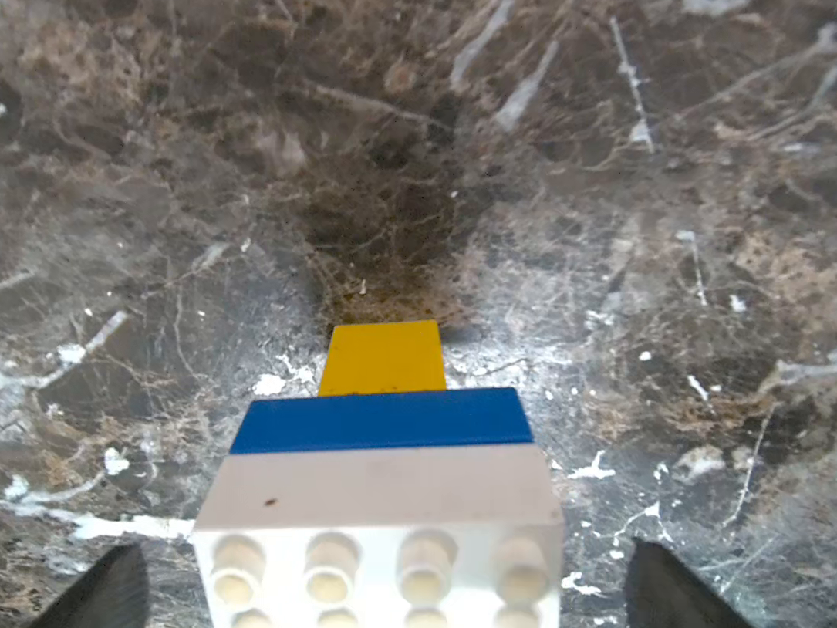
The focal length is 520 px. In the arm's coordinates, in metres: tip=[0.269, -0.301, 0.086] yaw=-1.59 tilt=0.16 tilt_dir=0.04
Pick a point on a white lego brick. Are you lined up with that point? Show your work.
White lego brick: at (321, 522)
Going straight down, the gripper lands at: (385, 577)
Error right in the image ≈ -0.011 m
Error up in the image ≈ 0.014 m
Image right, in the arm's axes = (cos(yaw), sin(yaw)) = (cos(-1.59), sin(-1.59)) = (-0.019, -1.000)
Image up, in the arm's axes = (-sin(yaw), cos(yaw)) = (1.000, -0.019)
Move = error right × image right + error up × image up = -0.011 × (-0.019, -1.000) + 0.014 × (1.000, -0.019) = (0.014, 0.011) m
Target = tip + move = (0.269, -0.301) + (0.014, 0.011) = (0.283, -0.290) m
Distance to move = √(0.014² + 0.011²) = 0.018 m
Lined up (within 0.02 m)? 0.018 < 0.02, so yes
